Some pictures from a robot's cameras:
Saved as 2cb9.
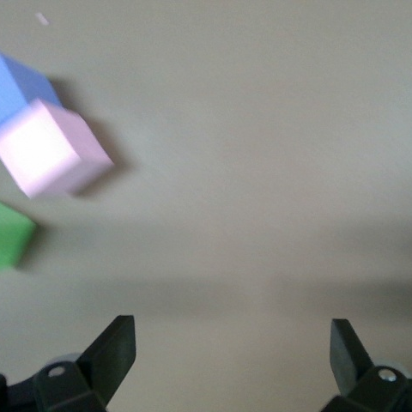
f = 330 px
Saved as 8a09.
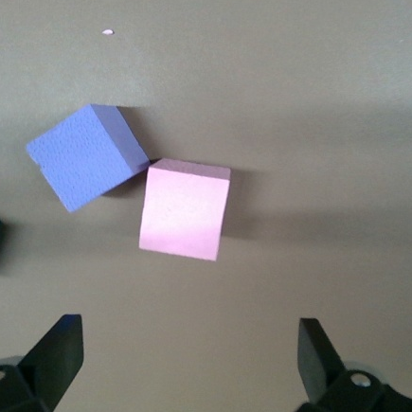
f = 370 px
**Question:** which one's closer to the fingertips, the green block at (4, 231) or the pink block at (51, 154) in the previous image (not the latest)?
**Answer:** The pink block.

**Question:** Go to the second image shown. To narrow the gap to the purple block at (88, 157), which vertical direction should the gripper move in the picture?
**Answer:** Up.

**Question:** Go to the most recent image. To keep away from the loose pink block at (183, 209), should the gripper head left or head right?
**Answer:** Right.

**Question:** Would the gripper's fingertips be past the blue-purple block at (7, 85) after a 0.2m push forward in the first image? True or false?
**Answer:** True.

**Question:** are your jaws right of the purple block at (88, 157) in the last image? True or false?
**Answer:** True.

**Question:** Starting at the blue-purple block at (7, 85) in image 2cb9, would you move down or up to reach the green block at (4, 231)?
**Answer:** Down.

